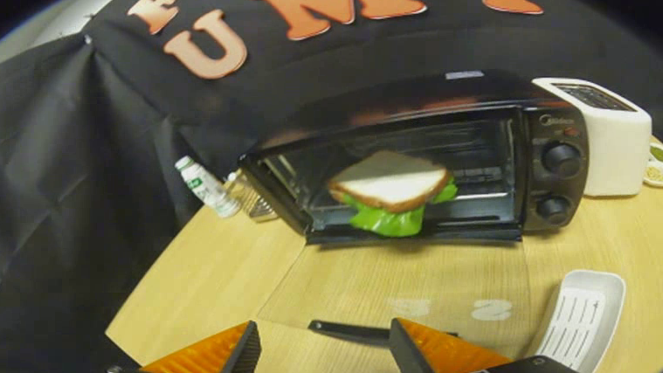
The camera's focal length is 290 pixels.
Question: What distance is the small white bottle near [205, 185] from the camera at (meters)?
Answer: 0.606 m

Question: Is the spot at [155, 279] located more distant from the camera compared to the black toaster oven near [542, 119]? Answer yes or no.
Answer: Yes

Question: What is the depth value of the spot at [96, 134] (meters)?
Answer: 0.809 m

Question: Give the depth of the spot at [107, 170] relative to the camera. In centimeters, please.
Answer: 84.8 cm

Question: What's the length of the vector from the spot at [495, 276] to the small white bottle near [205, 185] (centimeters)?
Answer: 59.1 cm

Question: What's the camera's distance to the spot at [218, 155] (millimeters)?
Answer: 1183 mm

